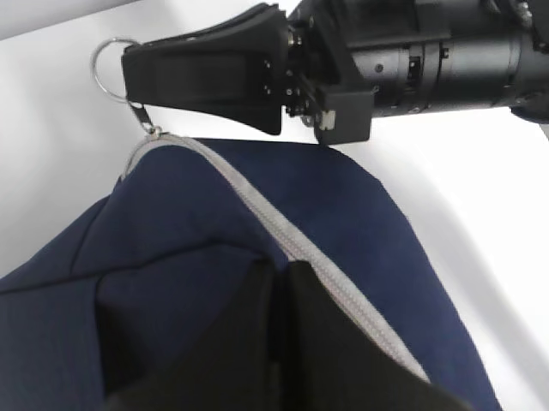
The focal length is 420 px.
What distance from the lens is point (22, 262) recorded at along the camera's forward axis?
0.980ft

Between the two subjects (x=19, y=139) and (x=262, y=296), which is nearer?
(x=262, y=296)

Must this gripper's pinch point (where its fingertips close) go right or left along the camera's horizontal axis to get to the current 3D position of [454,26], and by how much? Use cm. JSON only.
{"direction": "right", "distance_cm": 7.5}

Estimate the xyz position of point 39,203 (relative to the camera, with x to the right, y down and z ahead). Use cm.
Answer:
(-17.3, 0.9, 31.4)

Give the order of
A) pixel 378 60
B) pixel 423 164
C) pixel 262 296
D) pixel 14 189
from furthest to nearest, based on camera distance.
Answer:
pixel 423 164 → pixel 14 189 → pixel 378 60 → pixel 262 296

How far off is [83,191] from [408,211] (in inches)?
13.06

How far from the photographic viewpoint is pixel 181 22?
1.351 ft

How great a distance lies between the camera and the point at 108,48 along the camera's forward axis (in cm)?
37.2

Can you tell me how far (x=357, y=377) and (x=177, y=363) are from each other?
2.8 cm

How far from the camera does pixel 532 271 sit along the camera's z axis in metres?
0.537

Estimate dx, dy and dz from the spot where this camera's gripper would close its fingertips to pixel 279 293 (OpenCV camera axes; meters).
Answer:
(-0.001, -0.006, -0.015)

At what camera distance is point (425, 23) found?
18.2 cm

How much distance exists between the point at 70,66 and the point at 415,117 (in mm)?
381

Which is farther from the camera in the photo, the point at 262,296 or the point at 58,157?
the point at 58,157

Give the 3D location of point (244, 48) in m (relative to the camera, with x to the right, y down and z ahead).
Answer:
(-0.013, -0.060, 0.178)

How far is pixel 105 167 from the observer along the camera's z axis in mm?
342

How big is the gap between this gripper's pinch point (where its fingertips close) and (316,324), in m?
0.038

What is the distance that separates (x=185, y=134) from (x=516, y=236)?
1.425 feet

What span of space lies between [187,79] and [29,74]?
22.3 cm

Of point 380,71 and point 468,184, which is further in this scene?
point 468,184

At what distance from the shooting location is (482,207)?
52.8 cm

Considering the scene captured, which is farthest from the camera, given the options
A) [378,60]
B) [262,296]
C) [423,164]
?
[423,164]

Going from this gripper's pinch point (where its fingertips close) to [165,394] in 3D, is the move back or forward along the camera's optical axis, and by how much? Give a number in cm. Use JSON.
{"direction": "back", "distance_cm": 6.3}

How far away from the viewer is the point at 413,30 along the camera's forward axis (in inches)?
7.12

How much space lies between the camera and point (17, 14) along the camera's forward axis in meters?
0.333

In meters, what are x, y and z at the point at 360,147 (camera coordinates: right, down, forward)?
(0.095, -0.049, 0.468)

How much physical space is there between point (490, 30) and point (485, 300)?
386mm
